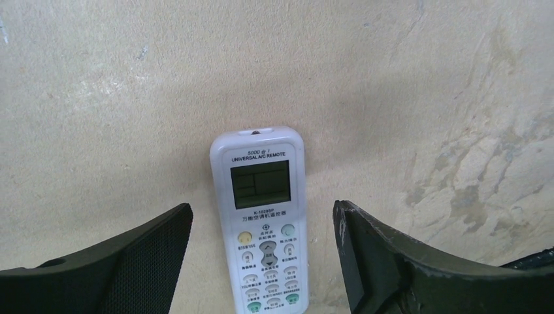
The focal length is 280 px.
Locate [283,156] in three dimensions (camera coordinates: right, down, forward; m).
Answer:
(0.001, -0.002, 0.147)

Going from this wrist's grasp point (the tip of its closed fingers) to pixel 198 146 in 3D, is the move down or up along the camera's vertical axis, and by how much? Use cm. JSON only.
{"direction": "up", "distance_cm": 3.2}

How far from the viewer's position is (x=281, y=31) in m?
0.146

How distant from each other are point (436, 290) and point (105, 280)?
0.274 feet

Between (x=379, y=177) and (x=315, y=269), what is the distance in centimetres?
8.2

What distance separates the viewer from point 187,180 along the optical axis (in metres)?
0.163

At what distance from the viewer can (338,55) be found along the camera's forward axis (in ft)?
0.512

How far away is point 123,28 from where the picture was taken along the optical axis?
0.430 ft

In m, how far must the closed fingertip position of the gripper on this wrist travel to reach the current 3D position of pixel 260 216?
0.011

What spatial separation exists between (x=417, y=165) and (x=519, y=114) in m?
0.082

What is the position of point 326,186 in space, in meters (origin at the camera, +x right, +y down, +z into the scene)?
(0.029, 0.017, 0.184)

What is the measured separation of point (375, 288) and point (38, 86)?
17.3cm

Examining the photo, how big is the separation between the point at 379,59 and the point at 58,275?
16.8 centimetres

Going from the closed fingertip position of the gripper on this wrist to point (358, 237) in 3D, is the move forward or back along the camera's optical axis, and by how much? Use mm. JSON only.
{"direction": "back", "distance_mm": 30}

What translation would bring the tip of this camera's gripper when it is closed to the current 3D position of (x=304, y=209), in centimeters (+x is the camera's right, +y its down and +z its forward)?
(2.1, 0.4, 1.4)

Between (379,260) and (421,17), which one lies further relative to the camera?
(421,17)

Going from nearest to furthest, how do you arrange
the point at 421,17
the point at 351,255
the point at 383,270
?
the point at 383,270, the point at 351,255, the point at 421,17

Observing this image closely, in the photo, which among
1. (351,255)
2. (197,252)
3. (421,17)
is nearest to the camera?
(351,255)

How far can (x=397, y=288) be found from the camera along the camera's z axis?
0.267 feet

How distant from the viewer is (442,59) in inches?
6.67

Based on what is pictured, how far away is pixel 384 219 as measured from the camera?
0.204m

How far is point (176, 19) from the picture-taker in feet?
0.440

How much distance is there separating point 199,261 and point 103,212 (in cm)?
6.5

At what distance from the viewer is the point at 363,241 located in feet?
0.366

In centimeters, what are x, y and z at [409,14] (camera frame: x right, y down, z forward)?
(7.2, -8.1, 15.6)

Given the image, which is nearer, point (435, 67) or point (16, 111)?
point (16, 111)

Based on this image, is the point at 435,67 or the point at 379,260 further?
the point at 435,67
